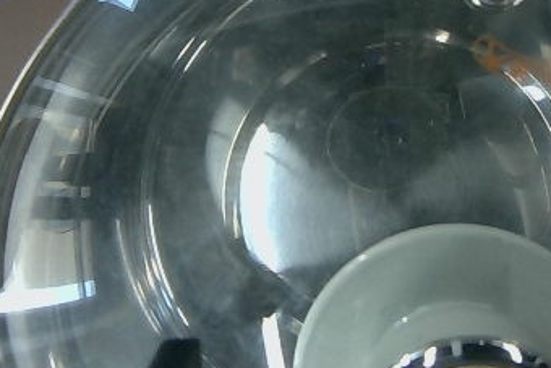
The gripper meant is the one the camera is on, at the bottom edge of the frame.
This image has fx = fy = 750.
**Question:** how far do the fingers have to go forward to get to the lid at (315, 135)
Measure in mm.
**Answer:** 115

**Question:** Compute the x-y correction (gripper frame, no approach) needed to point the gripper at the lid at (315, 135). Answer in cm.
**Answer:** left by 2.5; up by 2.8

